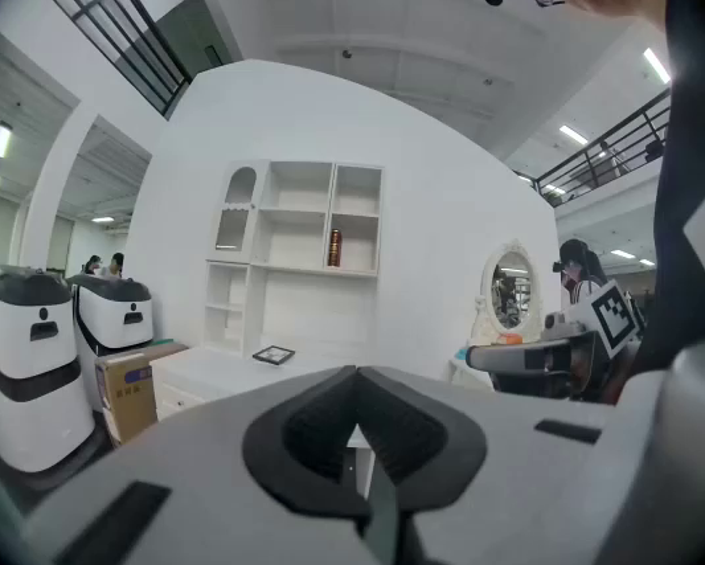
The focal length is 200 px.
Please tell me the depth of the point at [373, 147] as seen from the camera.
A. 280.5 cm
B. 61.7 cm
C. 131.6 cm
C
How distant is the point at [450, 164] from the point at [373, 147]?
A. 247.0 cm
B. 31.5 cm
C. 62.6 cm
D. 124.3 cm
C
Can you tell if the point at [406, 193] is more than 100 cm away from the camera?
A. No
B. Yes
B
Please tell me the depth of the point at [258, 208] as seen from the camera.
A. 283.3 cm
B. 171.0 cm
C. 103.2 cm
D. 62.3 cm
C
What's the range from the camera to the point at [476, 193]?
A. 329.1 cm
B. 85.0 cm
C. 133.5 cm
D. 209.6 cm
C
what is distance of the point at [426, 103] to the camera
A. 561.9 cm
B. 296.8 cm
B
